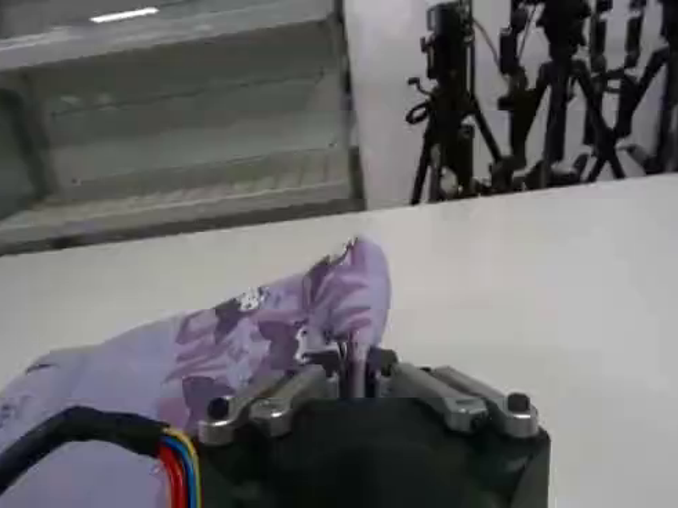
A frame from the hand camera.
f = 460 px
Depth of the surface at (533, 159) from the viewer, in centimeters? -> 111.5
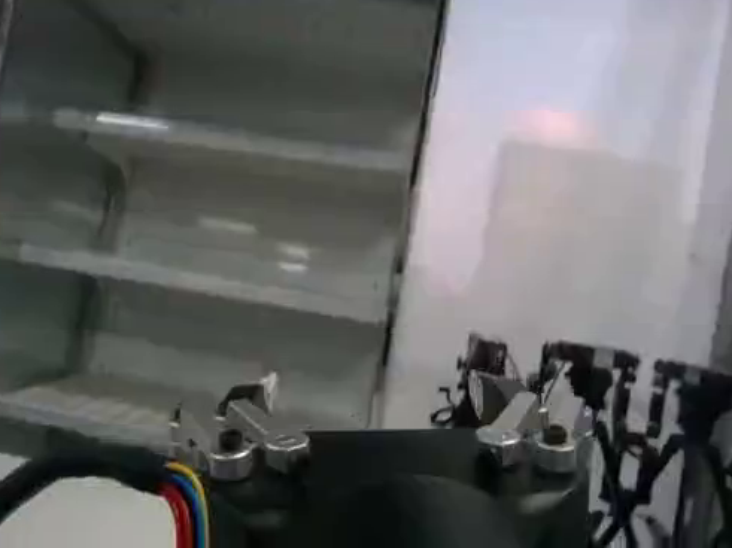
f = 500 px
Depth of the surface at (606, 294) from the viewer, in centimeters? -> 163.9
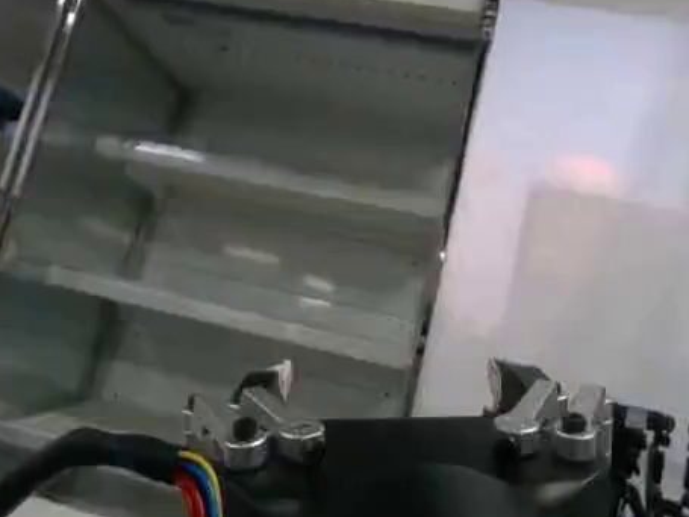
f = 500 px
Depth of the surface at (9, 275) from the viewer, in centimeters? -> 118.6
